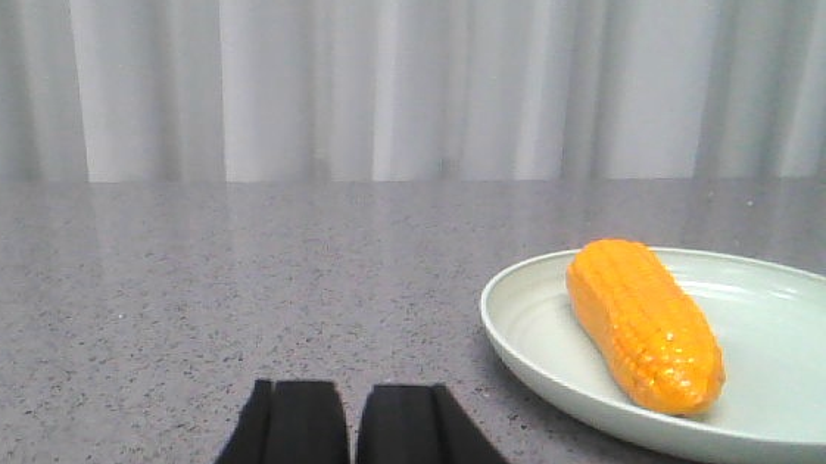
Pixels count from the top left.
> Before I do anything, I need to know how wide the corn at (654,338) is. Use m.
0.045 m.
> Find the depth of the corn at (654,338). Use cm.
29.7 cm.
